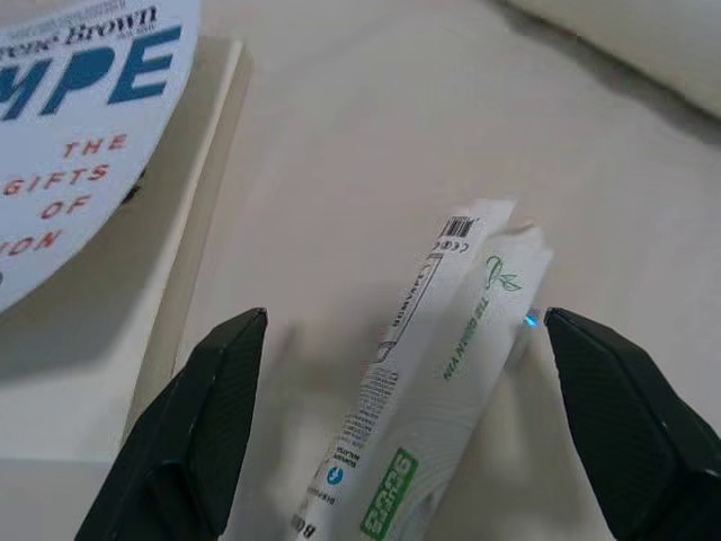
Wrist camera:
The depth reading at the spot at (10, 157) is 0.153 m.
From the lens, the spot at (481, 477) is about 0.125 m away.
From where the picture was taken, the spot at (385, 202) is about 0.175 m away.
